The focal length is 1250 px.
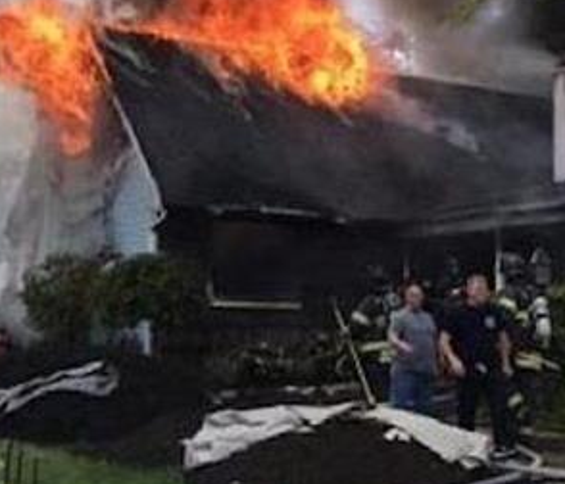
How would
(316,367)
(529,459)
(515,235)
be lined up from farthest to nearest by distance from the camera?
(515,235) → (316,367) → (529,459)

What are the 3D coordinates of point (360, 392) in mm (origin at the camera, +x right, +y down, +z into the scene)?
(894, 1707, 14410)

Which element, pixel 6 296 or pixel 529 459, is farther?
pixel 6 296

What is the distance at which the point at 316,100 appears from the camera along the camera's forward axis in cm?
2220

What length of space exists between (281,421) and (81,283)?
24.6ft

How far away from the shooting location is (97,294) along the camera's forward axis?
16826 mm

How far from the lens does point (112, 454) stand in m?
11.5

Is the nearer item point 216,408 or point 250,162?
point 216,408

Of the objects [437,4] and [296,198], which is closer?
[296,198]

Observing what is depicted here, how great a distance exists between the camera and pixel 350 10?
74.4 ft

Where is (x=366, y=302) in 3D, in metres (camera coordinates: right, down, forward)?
(1.17, 0.84, 17.57)

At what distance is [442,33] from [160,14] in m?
7.00

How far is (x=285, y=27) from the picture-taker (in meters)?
22.0

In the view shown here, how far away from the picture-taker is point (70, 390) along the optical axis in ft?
42.9

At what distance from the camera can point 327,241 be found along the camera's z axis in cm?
1964

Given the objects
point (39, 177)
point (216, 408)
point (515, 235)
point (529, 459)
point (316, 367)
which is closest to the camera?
point (529, 459)

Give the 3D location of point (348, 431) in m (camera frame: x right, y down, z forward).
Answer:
(0.55, 1.53, 10.34)

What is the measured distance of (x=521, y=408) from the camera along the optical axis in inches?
459

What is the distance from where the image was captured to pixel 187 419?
12.4m

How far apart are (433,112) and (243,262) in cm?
660

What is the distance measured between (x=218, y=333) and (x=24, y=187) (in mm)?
6978

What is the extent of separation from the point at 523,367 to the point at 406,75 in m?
12.8

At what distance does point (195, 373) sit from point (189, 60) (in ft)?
25.8
